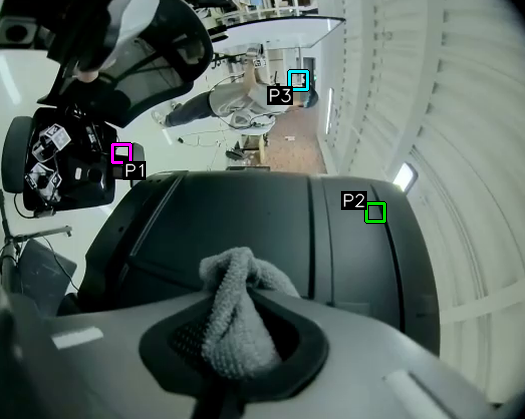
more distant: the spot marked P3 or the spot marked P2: spot marked P3
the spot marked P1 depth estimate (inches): 37.6
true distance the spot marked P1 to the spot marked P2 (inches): 66.1
